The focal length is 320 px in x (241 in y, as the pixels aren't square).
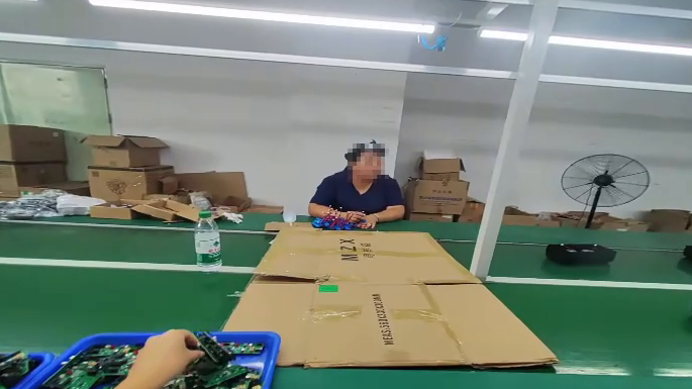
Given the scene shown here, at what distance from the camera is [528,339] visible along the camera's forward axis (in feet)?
2.074

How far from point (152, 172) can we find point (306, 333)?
3.143m

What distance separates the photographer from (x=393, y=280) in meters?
0.914

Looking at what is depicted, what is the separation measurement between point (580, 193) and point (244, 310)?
4.515 metres

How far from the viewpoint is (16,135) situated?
390.0 cm

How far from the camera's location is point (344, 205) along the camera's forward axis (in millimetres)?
1844

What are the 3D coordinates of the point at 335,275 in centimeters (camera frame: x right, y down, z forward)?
(-2.7, 31.5, 92.9)

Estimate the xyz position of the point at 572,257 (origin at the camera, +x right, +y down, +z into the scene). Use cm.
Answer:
(95.6, 35.1, 128.4)

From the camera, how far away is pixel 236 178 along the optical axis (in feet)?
12.494

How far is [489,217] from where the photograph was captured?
914 millimetres

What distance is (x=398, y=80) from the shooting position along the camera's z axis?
2730mm

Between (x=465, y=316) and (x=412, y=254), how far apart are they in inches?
17.14

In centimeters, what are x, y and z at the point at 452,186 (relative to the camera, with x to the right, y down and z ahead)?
(121.1, -11.6, 355.5)

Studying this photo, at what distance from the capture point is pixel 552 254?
1303mm

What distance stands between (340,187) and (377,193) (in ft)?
0.762

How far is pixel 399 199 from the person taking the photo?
77.66 inches

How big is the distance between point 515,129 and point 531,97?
10.6cm
